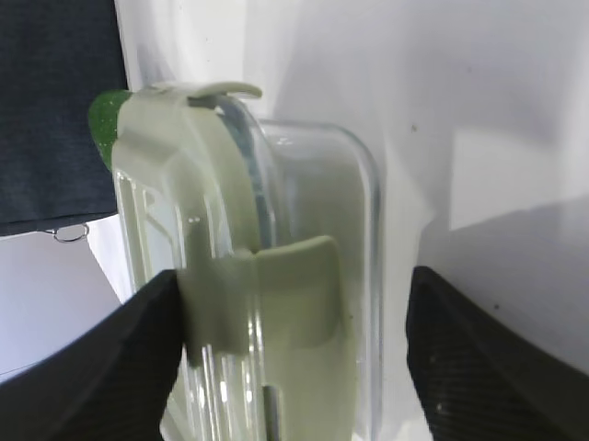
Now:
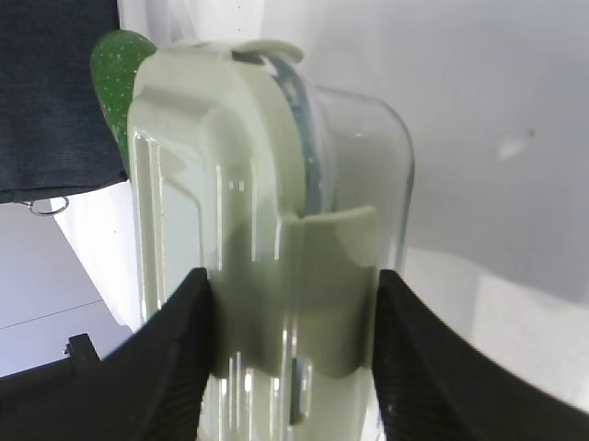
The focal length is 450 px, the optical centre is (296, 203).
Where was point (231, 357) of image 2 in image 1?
moved
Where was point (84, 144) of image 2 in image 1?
[96, 174]
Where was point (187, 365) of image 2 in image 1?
on the gripper
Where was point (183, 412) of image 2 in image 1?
on the gripper
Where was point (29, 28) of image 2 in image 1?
[42, 73]
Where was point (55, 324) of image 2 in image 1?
hidden
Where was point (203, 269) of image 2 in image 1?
moved
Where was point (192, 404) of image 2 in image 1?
on the gripper
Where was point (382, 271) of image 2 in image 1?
on the gripper
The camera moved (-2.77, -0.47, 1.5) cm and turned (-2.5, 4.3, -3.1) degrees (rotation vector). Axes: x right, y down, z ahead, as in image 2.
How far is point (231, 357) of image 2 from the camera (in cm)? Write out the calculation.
In image 1: it moved, so can't triangulate
Estimated depth ≈ 11.0 cm
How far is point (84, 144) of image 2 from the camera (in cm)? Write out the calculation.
In image 1: (96, 174)
Lens distortion: small
Corrected for the turn = (96, 174) rotated by (2.5, -4.3, 3.1) degrees = (56, 141)
Shift in x = 56 - 84 = -28 px
Pixels from centre = 56 - 296 = -240 px
Depth = (focal length × move right - pixels from centre × move ahead) / shift = (450 × (-2.77) - (-240) × 1.5) / (-28) = (-1246.5 - (-360)) / (-28) = -886.5 / (-28) = 31.7 cm
